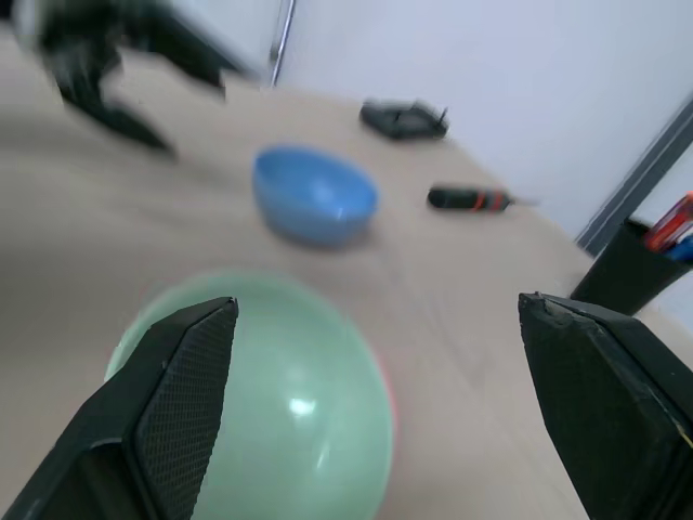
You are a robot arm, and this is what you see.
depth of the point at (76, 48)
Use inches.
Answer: 10.8 in
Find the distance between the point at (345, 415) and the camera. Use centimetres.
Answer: 26.1 cm
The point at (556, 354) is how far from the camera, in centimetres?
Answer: 8.3 cm
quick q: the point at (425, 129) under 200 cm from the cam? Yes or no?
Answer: yes
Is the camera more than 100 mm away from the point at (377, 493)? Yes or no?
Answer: yes
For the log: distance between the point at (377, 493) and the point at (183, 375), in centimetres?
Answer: 19.0 cm
